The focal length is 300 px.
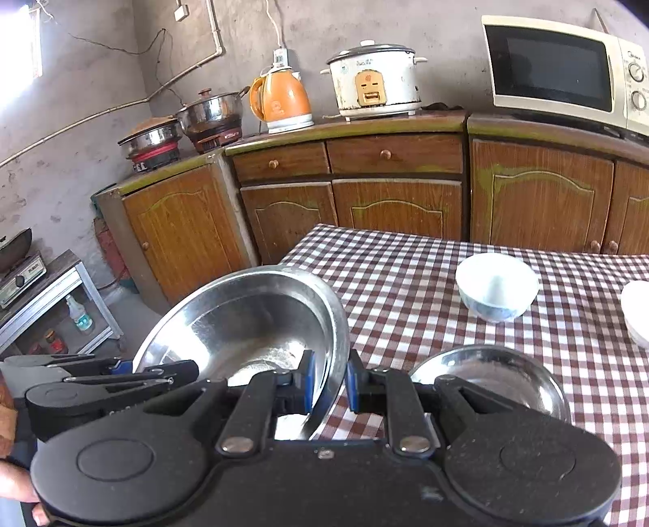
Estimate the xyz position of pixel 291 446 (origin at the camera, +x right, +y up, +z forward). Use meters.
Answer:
(-0.007, -0.035, 0.058)

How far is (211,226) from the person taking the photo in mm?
1066

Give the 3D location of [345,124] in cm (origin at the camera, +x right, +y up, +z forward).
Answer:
(5.5, 42.9, 73.2)

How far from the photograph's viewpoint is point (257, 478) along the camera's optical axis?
4.7cm

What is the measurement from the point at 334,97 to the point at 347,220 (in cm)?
66.2

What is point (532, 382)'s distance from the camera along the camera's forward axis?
0.951ft

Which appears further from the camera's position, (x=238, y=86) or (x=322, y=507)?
(x=238, y=86)

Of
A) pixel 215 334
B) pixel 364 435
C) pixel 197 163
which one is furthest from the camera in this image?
pixel 197 163

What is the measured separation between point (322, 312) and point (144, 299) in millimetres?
1635

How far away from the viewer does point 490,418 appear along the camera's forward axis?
0.061 metres

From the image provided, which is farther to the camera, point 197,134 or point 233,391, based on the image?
point 197,134

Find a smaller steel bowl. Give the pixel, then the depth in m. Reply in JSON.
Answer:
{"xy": [493, 375], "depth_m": 0.325}

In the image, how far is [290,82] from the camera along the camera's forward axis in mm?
858

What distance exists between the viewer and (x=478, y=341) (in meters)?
0.390

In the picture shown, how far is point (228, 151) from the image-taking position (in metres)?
0.946

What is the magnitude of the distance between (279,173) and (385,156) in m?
0.364

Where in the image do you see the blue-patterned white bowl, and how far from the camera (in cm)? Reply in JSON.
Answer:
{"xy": [497, 286], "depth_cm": 43.9}

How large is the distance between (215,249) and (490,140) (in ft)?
3.263

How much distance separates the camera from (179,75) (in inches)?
54.13
